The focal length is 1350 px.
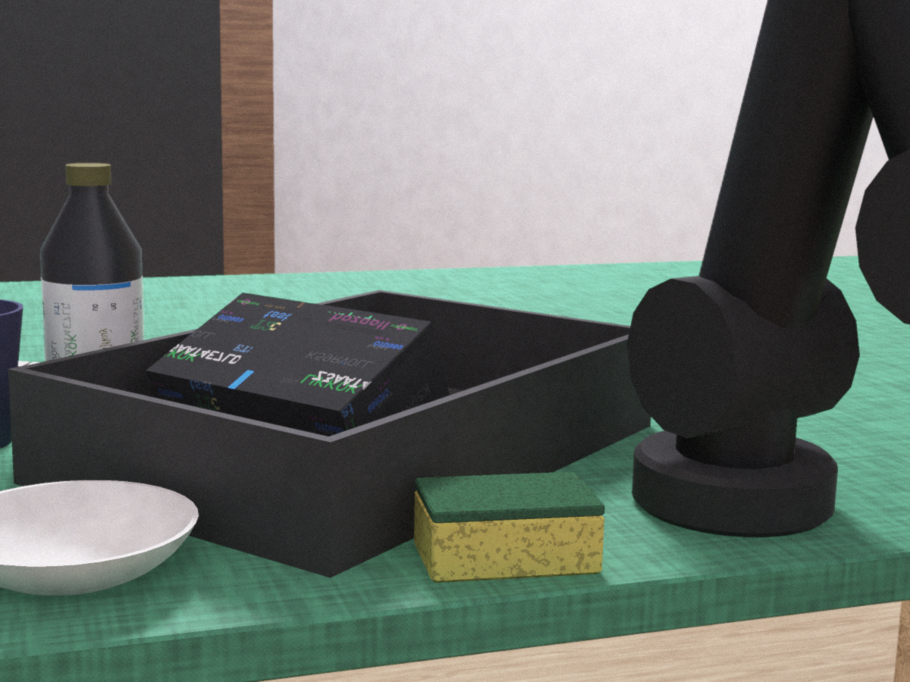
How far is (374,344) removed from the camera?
85.5 cm

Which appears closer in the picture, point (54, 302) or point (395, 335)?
point (395, 335)

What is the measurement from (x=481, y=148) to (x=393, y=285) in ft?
9.332

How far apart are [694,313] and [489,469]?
0.161 m

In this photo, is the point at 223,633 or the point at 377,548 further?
the point at 377,548

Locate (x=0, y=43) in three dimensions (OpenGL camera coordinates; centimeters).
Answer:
(-76.7, 50.2, -228.2)

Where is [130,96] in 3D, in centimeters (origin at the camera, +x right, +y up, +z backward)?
(-56.8, 42.8, -236.6)

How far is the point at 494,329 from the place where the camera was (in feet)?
3.556

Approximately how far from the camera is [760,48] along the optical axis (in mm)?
747

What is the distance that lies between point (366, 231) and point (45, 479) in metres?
3.916

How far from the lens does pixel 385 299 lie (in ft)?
3.745

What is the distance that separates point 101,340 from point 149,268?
154.9 centimetres

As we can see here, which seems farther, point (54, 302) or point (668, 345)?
point (54, 302)

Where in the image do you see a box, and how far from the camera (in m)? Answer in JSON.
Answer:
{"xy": [302, 365], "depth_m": 0.851}

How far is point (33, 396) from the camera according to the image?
2.741 feet

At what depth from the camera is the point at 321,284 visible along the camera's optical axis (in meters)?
1.614

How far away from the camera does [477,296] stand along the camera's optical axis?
1.555m

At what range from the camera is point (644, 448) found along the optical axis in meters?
0.845
